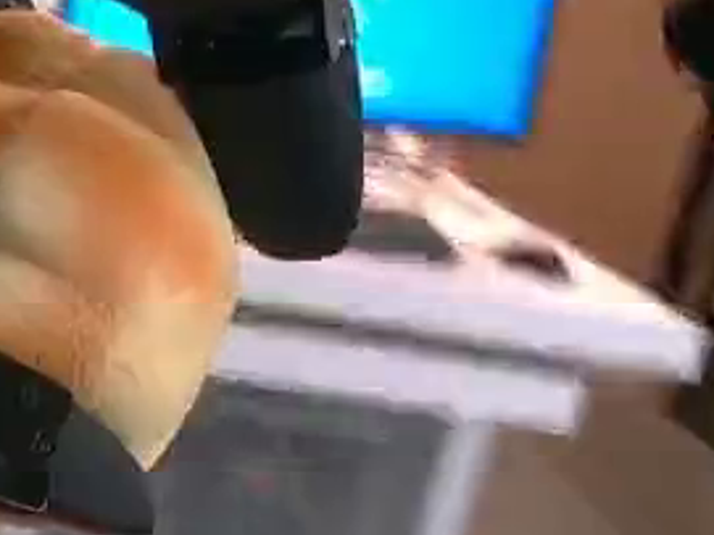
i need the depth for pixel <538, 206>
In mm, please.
3550
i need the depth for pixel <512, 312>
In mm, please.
1100
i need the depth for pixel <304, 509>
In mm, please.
1231
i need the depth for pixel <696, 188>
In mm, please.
3255
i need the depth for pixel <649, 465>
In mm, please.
2950
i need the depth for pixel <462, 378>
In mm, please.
1127
